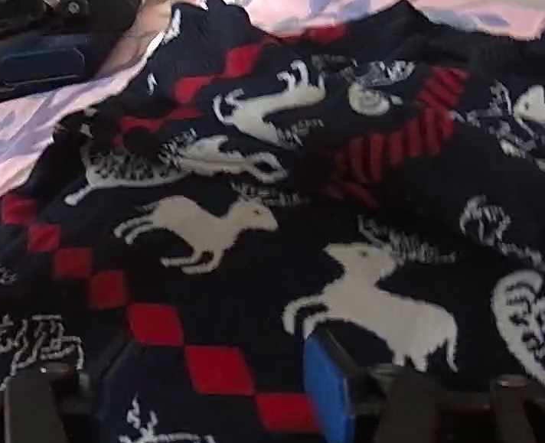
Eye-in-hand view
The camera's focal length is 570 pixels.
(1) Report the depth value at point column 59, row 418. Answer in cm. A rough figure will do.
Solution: 8 cm
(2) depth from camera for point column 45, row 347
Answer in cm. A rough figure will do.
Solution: 22 cm
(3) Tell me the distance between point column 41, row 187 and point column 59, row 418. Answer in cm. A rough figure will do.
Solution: 26 cm
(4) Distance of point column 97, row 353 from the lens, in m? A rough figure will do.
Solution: 0.21 m
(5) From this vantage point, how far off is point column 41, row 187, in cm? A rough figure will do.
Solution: 31 cm
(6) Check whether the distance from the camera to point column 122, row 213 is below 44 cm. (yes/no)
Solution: yes
